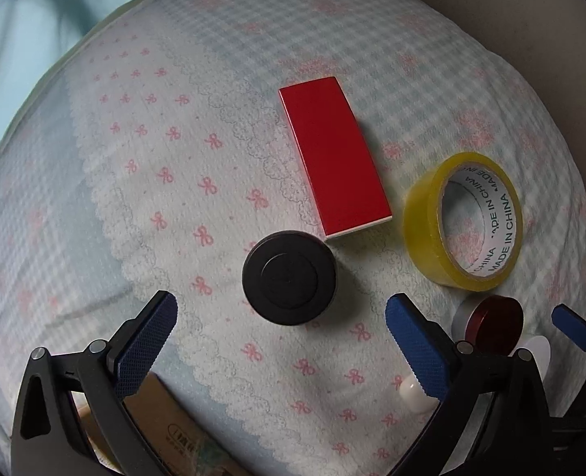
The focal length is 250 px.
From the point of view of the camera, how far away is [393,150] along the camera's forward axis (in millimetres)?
173

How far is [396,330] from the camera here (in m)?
0.101

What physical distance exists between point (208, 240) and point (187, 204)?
0.033m

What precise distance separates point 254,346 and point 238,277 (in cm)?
5.2

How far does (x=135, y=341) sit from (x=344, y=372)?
145 millimetres

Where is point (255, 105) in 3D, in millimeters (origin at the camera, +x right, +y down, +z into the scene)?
(-30, -107, 182)

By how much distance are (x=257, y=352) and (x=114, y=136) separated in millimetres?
235

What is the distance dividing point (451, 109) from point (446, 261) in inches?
5.78

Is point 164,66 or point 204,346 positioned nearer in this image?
point 204,346

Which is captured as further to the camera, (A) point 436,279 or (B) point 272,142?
(B) point 272,142

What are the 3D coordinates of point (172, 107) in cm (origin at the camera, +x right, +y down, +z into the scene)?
(-10.8, -11.6, 18.4)

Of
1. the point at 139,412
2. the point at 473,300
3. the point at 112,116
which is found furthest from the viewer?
the point at 112,116

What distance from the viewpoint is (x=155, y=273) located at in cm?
17.1

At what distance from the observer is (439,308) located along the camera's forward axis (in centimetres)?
16.3

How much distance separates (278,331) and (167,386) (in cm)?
11.3

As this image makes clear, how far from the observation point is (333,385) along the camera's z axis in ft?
0.533

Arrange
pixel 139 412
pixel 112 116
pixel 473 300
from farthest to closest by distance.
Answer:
pixel 112 116, pixel 473 300, pixel 139 412

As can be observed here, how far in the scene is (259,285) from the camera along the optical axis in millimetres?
127

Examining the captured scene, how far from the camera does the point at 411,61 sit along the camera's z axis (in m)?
0.179

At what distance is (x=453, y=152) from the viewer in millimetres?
171

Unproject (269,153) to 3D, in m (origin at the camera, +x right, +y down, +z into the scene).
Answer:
(-0.017, -0.062, 0.177)

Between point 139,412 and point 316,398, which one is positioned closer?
point 139,412

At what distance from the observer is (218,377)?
16.5 centimetres
